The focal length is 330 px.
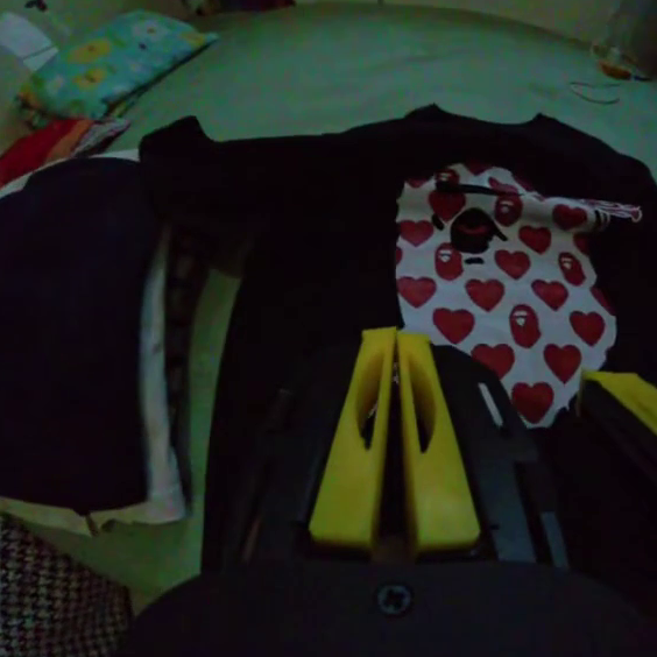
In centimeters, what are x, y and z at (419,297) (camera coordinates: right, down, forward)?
(10.8, -3.8, 38.1)

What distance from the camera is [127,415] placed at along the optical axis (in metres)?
0.297

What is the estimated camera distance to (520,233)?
39.1 cm

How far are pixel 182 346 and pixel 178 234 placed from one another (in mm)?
133

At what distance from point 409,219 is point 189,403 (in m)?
0.371

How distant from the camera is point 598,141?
422 mm

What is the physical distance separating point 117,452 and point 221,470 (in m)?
0.114

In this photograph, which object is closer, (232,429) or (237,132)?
(232,429)

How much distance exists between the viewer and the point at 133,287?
318 millimetres

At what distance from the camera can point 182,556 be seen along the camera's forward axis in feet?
1.042

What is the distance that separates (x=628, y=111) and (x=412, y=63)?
0.651 m

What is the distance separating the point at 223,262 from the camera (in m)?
0.435

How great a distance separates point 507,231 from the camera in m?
0.396

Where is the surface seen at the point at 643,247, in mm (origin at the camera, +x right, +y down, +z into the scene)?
(433, -129, 310)

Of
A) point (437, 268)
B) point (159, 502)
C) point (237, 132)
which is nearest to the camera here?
point (159, 502)

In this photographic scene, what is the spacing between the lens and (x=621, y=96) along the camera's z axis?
60.2cm

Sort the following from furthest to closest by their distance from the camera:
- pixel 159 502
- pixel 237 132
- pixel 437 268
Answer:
pixel 237 132, pixel 437 268, pixel 159 502

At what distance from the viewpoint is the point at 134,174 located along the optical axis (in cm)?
33.0

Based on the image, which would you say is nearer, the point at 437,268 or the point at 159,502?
the point at 159,502

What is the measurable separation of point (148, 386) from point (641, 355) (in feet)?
1.905

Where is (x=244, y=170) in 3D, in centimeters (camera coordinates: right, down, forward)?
(-11.0, -19.3, 38.0)

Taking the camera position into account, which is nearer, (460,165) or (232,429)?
(232,429)

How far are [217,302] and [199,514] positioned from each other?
0.259 m
